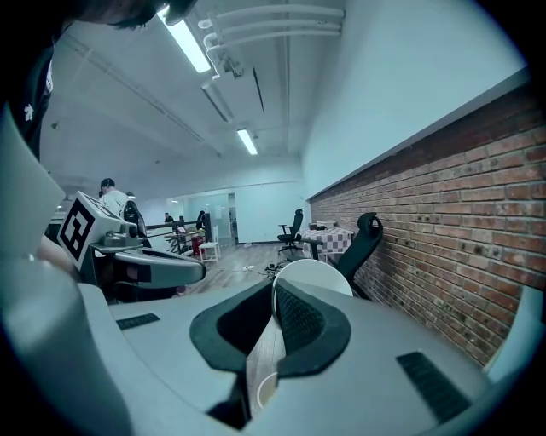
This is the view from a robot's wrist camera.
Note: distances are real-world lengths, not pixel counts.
Checking: how far is point (353, 157) from point (281, 156)? about 353 cm
Checking: how far is point (250, 137) from my camera right now? about 268 cm
Find the distance between point (281, 156) and the camera. about 422 cm
farther from camera: point (246, 162) or point (251, 266)? point (246, 162)
Which of point (305, 223) and point (194, 244) is the camera farther from? point (305, 223)
